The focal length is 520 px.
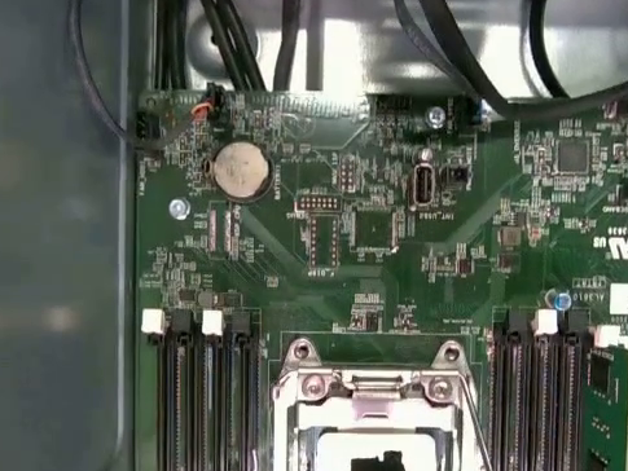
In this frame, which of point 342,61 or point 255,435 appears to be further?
point 342,61

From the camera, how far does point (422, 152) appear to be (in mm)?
179

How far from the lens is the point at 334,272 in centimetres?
19.1

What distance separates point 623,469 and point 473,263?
8.3 cm

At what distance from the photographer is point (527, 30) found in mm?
204

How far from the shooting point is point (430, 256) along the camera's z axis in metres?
0.189

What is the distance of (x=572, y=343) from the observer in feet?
0.568

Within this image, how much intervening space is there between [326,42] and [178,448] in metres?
0.168

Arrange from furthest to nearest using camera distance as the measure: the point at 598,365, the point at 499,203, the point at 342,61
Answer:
1. the point at 342,61
2. the point at 499,203
3. the point at 598,365

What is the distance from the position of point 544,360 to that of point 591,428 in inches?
1.11

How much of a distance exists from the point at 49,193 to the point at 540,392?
0.174m

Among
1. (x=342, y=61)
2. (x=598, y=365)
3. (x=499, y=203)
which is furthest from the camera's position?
(x=342, y=61)

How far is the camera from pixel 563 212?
18.7 cm

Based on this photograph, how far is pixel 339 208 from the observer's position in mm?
192

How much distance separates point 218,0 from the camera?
0.674 ft

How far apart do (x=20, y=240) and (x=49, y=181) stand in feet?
0.069

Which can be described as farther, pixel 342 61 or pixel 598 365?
pixel 342 61

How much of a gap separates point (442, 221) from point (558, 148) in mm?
52

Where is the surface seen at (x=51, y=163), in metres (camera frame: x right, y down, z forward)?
(-0.073, -0.020, 0.148)

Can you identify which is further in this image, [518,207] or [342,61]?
[342,61]

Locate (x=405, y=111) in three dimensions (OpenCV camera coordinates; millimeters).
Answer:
(34, -46, 192)

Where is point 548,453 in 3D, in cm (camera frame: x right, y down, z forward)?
(8.7, 8.1, 18.0)

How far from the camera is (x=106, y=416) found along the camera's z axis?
17.8 centimetres
